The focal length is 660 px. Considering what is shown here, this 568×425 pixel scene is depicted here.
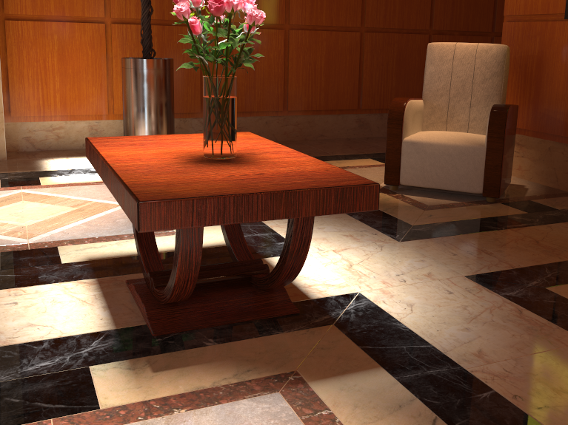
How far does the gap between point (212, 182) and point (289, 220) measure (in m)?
0.30

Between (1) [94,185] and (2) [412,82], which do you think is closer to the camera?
(1) [94,185]

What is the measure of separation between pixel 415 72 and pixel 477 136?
8.67 feet

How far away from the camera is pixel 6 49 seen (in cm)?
516

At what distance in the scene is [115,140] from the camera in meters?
2.68

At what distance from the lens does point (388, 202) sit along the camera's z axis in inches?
157

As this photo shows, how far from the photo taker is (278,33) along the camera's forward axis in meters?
5.95

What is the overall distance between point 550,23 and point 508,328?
2822 millimetres

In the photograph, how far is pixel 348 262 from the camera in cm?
289

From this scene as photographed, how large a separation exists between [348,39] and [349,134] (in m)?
0.94

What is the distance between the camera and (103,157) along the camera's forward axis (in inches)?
90.4

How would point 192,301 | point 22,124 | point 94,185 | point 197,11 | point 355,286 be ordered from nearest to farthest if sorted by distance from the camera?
point 197,11 < point 192,301 < point 355,286 < point 94,185 < point 22,124

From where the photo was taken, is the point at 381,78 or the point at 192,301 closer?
the point at 192,301

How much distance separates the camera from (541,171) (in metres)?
4.55

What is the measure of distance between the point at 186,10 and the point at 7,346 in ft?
3.90

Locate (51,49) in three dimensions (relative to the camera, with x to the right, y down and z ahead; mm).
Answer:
(-1865, -1314, 5261)

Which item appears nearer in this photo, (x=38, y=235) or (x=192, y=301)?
(x=192, y=301)

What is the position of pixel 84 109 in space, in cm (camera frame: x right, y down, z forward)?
(-166, -86, 547)

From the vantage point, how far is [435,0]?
6.50 meters

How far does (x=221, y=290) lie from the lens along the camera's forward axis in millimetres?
2438

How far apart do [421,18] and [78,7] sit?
10.8 ft

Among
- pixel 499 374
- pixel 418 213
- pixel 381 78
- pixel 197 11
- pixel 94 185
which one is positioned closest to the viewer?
pixel 499 374

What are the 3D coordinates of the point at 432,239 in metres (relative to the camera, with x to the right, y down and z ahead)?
(0.73, 0.14, 3.24)
